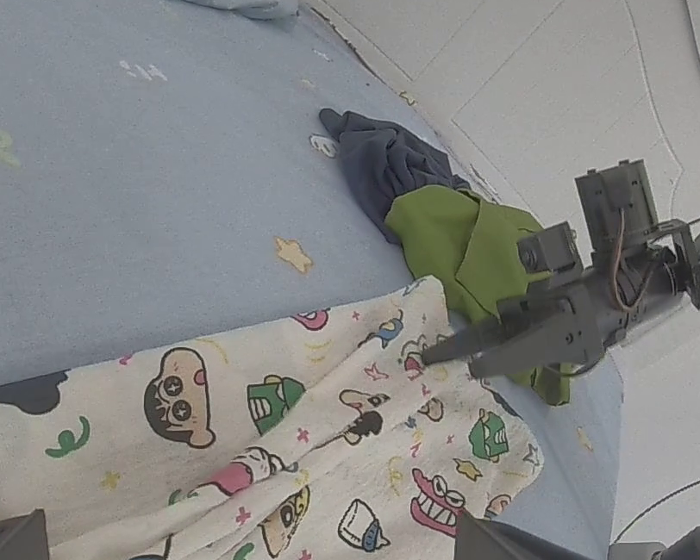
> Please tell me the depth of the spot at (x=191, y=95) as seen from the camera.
16.2 inches.
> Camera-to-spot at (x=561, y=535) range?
14.8 inches.
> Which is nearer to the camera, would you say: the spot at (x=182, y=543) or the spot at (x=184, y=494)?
The spot at (x=182, y=543).
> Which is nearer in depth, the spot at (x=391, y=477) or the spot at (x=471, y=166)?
The spot at (x=391, y=477).
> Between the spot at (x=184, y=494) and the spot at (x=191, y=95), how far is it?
14.9 inches.
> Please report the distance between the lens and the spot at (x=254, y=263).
12.4 inches.
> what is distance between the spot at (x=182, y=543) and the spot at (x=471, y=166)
38.9 inches.
